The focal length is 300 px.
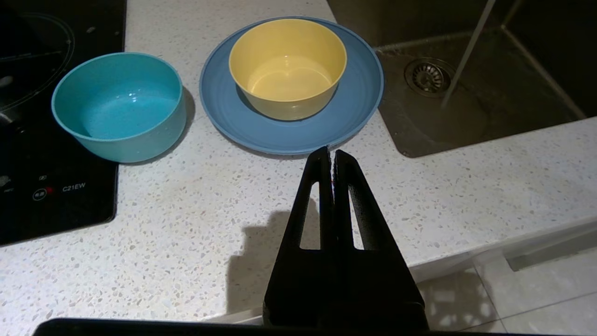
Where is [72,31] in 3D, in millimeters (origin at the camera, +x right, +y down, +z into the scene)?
(-320, -196, 417)

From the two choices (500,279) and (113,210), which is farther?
(500,279)

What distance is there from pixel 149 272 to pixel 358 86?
0.953 ft

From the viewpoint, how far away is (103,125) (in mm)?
329

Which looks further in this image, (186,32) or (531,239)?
(186,32)

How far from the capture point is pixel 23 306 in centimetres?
25.6

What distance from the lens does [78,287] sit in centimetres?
26.3

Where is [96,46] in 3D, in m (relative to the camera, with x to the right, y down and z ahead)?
(-0.276, -0.169, 0.401)

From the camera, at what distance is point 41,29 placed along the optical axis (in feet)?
1.379

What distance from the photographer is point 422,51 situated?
0.689m

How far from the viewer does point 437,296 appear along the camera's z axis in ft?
3.112

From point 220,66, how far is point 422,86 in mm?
447

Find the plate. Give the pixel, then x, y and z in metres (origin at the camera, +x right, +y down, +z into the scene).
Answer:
[364, 88], at (0.070, -0.098, 0.353)

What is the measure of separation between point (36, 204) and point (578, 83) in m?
0.862

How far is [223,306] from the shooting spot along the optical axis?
0.837ft

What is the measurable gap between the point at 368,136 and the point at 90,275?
30.4cm

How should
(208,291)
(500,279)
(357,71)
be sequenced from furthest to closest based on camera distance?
(500,279) > (357,71) > (208,291)

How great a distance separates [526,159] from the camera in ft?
1.069
